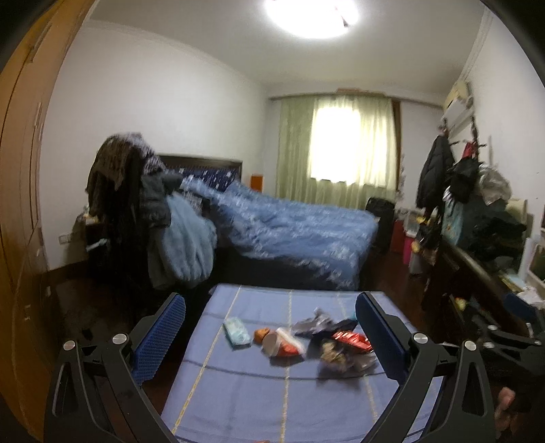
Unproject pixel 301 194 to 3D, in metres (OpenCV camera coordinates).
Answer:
(0.566, -0.684, 3.537)

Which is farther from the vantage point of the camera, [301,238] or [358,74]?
[358,74]

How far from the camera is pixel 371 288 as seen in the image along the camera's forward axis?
66.96 inches

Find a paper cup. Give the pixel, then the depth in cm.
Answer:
(276,342), 36.2 cm

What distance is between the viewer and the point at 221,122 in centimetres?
262.4

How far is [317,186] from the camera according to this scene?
11.041ft

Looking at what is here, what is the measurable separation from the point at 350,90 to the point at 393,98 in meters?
0.73

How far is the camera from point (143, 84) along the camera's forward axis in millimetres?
1454

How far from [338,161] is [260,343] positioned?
10.641 ft

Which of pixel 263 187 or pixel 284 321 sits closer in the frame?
pixel 284 321

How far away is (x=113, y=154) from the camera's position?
1.885ft

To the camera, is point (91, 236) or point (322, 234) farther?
point (91, 236)

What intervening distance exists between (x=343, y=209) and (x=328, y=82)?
2.30 metres

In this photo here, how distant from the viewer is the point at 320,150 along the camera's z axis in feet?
10.47

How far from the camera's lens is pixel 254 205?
1210mm

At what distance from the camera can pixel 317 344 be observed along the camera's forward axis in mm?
404

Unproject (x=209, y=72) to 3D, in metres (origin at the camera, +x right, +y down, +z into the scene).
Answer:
(-0.804, -2.214, 2.135)

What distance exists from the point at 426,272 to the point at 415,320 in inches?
34.28
